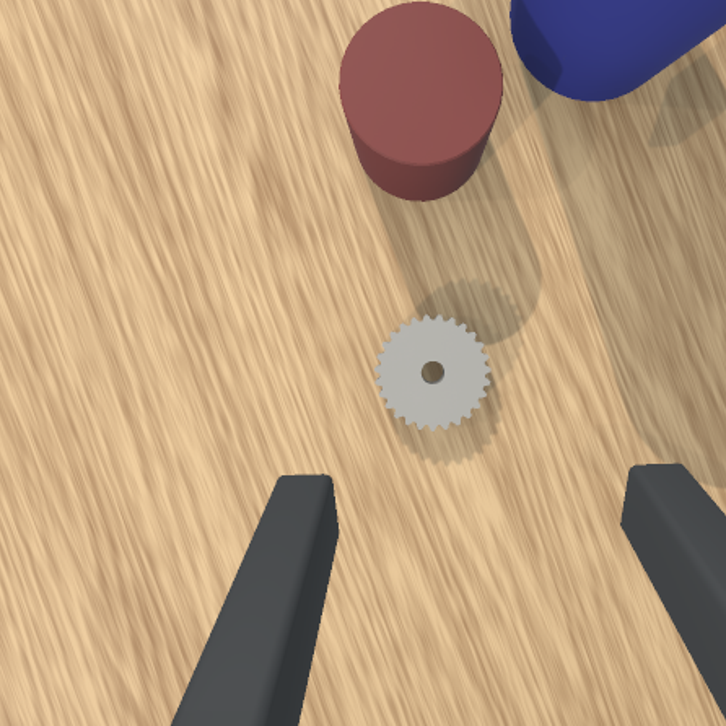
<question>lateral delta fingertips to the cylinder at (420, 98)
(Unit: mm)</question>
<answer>12 millimetres to the left</answer>
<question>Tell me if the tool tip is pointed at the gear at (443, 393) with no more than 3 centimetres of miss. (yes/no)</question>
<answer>Yes</answer>
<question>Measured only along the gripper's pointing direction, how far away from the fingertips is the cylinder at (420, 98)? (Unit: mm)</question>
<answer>Roughly 79 millimetres</answer>
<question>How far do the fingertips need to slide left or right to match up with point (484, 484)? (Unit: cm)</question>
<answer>1.2 centimetres to the right</answer>
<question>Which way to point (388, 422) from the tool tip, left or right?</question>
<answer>Left</answer>
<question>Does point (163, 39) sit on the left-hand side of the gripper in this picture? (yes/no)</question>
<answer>Yes</answer>
